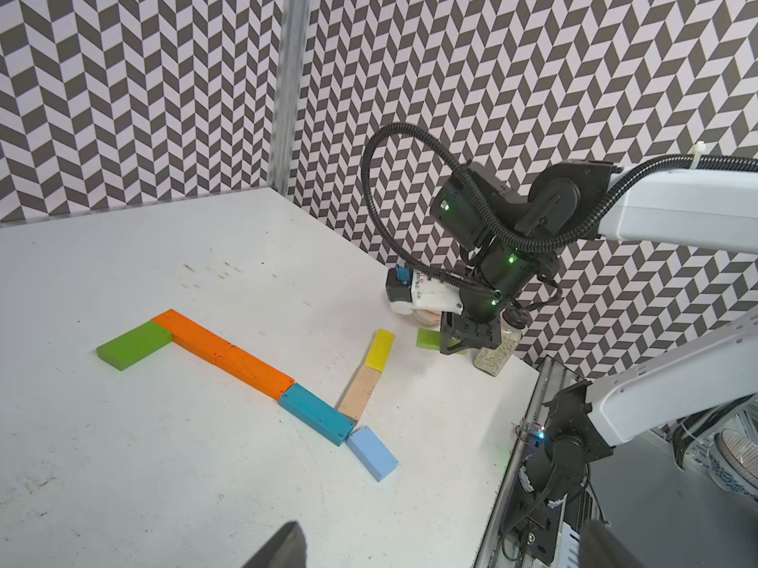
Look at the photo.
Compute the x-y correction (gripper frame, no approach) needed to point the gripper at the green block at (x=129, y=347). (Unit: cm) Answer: The sideways and vertical offset from the gripper's axis to the green block at (x=129, y=347) is 32.9 cm left and 10.7 cm down.
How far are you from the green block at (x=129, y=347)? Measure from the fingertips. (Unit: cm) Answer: 44.3 cm from the fingertips.
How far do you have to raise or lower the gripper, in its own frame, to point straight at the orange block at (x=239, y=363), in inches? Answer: In gripper coordinates, the vertical correction needed to align with the orange block at (x=239, y=363) is 5.6 in down.
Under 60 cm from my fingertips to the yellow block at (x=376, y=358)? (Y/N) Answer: Y.
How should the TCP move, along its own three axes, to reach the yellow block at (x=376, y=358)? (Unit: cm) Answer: You'd move 7.4 cm left, 19.2 cm down and 39.5 cm forward.
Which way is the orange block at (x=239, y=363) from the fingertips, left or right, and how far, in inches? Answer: That's 8.9 in left.
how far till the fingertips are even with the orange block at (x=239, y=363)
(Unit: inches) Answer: 11.9 in.
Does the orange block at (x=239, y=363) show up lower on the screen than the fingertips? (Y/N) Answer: N.
